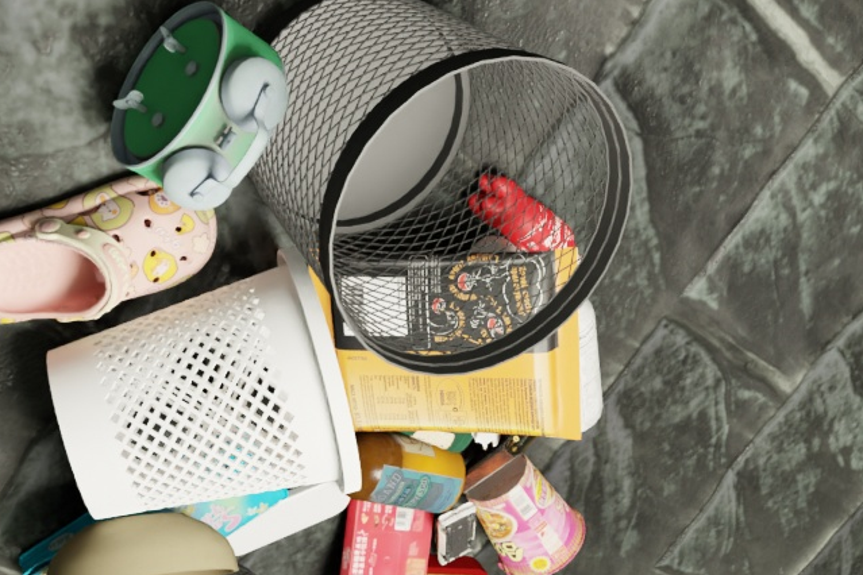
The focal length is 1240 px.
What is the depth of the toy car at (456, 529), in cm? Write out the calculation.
Opposite edges: (459, 504), (472, 556)
Actual size across the view ≈ 5.3 cm
Apparent size = sqrt((472 - 459)^2 + (556 - 504)^2) = 54 px
Depth = focal length * actual size / apparent size = 1240 * 5.3 / 54 = 121.7 cm
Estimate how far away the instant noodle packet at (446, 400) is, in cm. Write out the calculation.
Opposite edges: (346, 394), (580, 376)
Actual size across the view ≈ 19.1 cm
Apparent size = sqrt((580 - 346)^2 + (394 - 376)^2) = 235 px
Depth = focal length * actual size / apparent size = 1240 * 19.1 / 235 = 100.8 cm
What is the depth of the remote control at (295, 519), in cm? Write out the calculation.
Opposite edges: (227, 540), (341, 489)
Actual size across the view ≈ 11.6 cm
Apparent size = sqrt((341 - 227)^2 + (540 - 489)^2) = 125 px
Depth = focal length * actual size / apparent size = 1240 * 11.6 / 125 = 115.1 cm
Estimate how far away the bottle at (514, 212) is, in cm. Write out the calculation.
Opposite edges: (479, 175), (574, 248)
Actual size across the view ≈ 10.3 cm
Apparent size = sqrt((574 - 479)^2 + (248 - 175)^2) = 120 px
Depth = focal length * actual size / apparent size = 1240 * 10.3 / 120 = 106.4 cm
